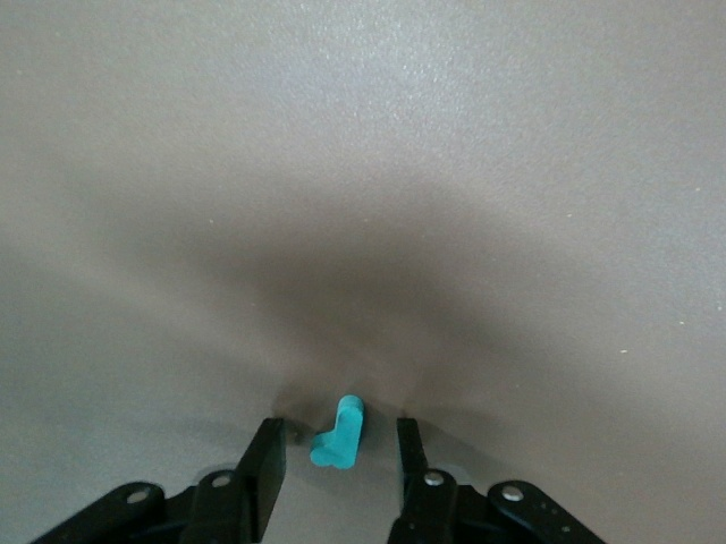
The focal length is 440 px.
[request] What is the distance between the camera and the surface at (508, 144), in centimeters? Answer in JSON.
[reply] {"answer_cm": 13.2}
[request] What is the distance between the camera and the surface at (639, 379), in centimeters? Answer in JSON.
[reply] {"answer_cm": 15.2}
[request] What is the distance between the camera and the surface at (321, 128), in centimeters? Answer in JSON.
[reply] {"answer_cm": 13.1}
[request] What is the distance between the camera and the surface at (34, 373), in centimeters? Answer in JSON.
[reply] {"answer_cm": 15.4}
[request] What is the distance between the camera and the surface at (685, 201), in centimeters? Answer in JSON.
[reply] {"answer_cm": 13.6}
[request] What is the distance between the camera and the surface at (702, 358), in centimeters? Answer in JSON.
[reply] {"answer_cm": 15.0}
